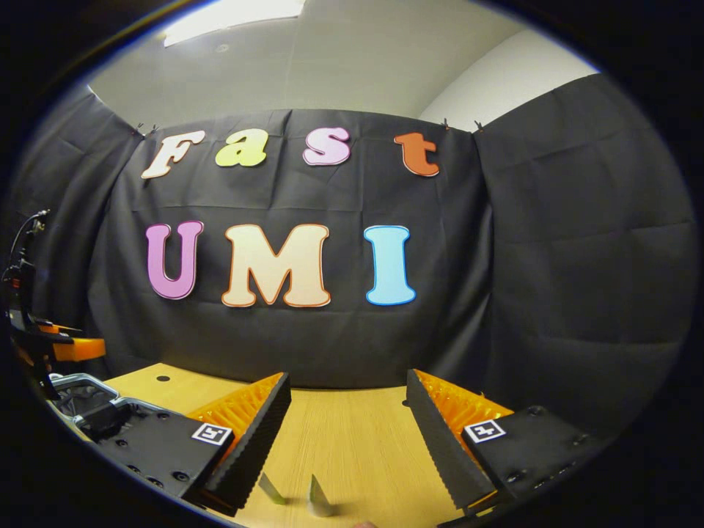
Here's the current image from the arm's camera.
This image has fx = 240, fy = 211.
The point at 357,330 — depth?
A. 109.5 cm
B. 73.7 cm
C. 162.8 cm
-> B
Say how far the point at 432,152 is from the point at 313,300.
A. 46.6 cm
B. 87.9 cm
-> B
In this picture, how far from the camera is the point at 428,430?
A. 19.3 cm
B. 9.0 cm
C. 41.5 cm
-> B
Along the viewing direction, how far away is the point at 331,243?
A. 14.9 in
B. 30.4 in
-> B
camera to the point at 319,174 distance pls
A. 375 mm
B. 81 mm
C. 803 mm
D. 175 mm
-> C
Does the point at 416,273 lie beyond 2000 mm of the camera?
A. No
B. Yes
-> A
